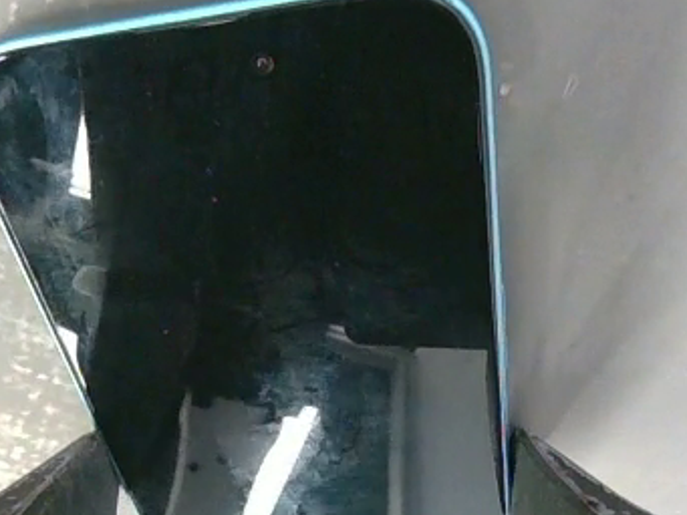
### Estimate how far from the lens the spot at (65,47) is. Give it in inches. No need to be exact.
4in

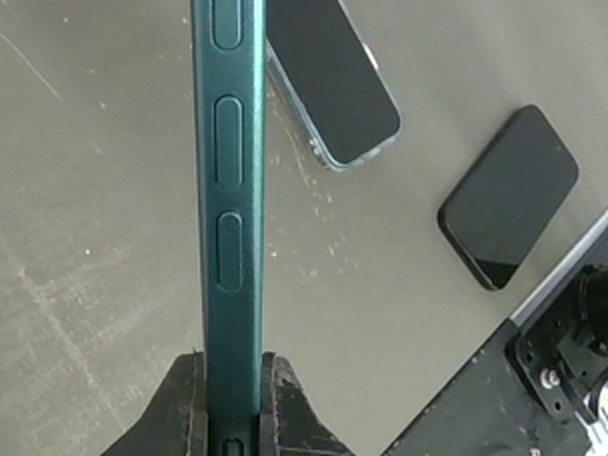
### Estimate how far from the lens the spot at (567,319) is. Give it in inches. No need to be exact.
23in

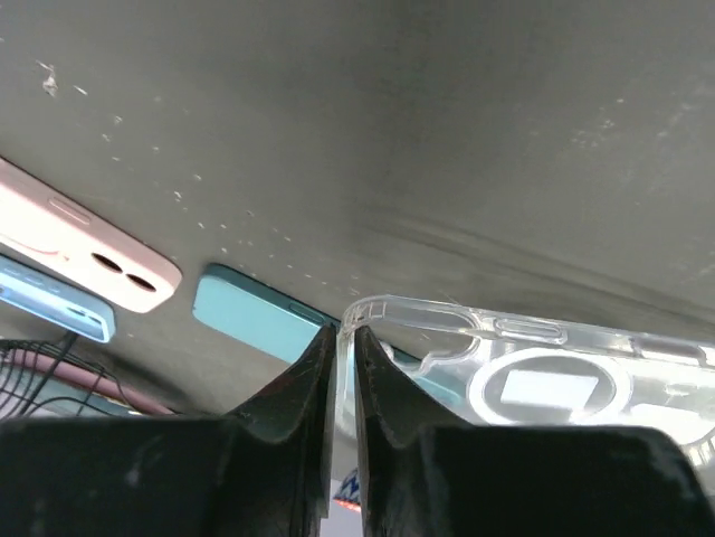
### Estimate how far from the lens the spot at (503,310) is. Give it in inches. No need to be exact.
6in

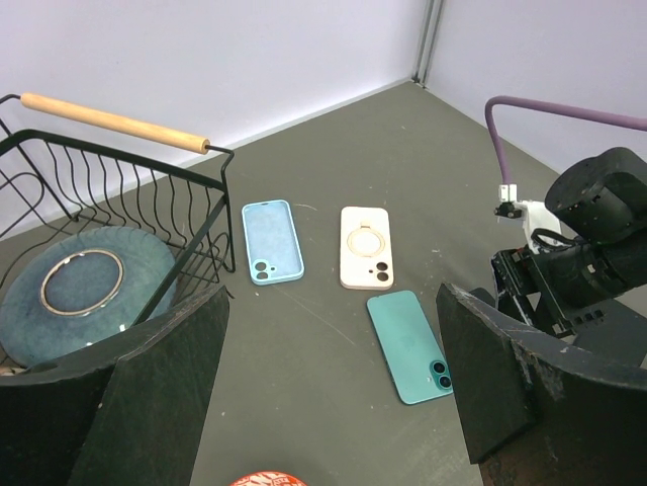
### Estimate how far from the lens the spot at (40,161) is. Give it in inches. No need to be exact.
22in

